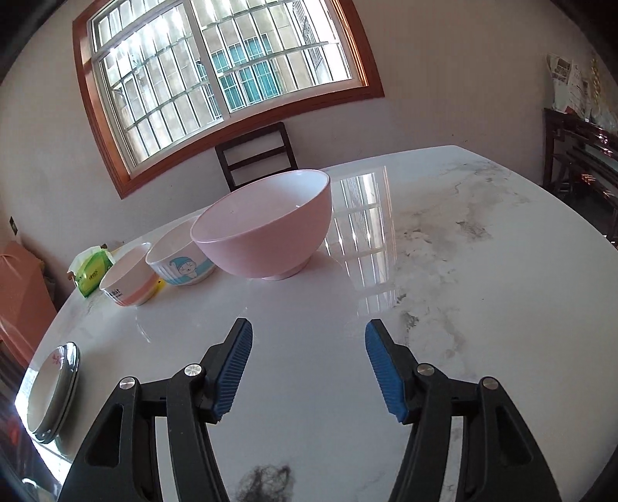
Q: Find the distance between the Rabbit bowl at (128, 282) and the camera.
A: Approximately 0.26 m.
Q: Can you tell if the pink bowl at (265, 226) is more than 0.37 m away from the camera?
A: No.
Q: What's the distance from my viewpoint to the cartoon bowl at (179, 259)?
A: 0.25 m.
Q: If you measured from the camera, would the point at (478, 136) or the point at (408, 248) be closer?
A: The point at (408, 248) sits closer.
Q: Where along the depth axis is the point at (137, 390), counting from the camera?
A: The depth is 0.06 m.
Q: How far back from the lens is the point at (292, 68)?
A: 0.96 m, roughly.
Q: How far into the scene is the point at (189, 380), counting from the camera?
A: 0.07 m, roughly.
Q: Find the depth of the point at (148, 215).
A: 1.14 m from the camera.
